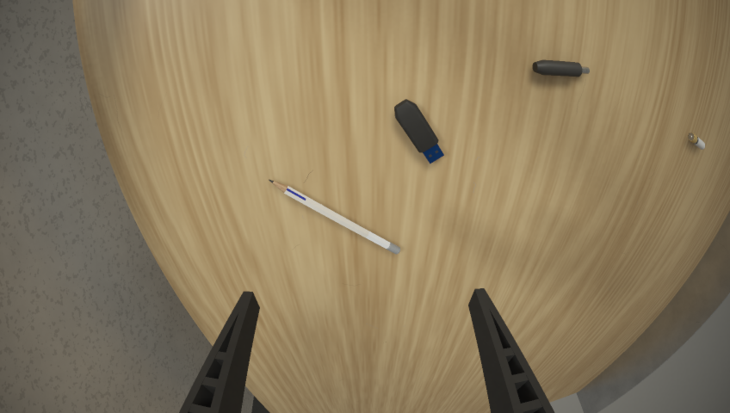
Would you say the battery at (695, 140) lies more than 9 centimeters from where the camera is? Write 1 for yes and 0 for no. Answer: 1
Can you tell how far the pencil at (336, 217) is from the camera? Answer: around 23.1 centimeters
Under 8 centimeters from the camera, the plug at (417, 130)? Write 1 for yes and 0 for no. Answer: 0
Checking: how far is point (415, 244) from my camera right now? Answer: around 26.0 centimeters
